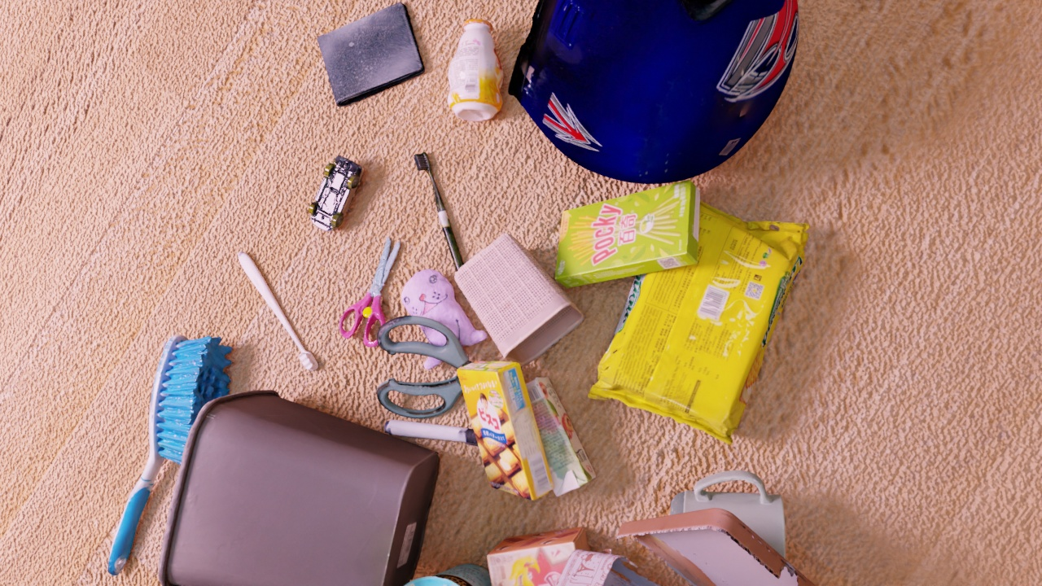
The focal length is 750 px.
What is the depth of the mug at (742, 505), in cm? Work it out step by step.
Edge pixels: (671, 501), (785, 544)
Actual size across the line of sight ≈ 12.0 cm
Apparent size = √((785 - 671)² + (544 - 501)²) = 122 px
Distance = focal length × actual size / apparent size = 750 × 12.0 / 122 = 73.8 cm
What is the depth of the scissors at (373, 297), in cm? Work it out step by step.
Edge pixels: (399, 242), (364, 345)
Actual size across the line of sight ≈ 12.9 cm
Apparent size = √((399 - 364)² + (345 - 242)²) = 109 px
Distance = focal length × actual size / apparent size = 750 × 12.9 / 109 = 88.8 cm
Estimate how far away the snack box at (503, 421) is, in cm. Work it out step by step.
Edge pixels: (489, 361), (528, 499)
Actual size across the line of sight ≈ 15.1 cm
Apparent size = √((528 - 489)² + (499 - 361)²) = 143 px
Distance = focal length × actual size / apparent size = 750 × 15.1 / 143 = 79.2 cm
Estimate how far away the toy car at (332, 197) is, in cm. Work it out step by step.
Edge pixels: (349, 160), (319, 228)
Actual size across the line of sight ≈ 9.0 cm
Apparent size = √((349 - 319)² + (228 - 160)²) = 74 px
Distance = focal length × actual size / apparent size = 750 × 9.0 / 74 = 91.2 cm
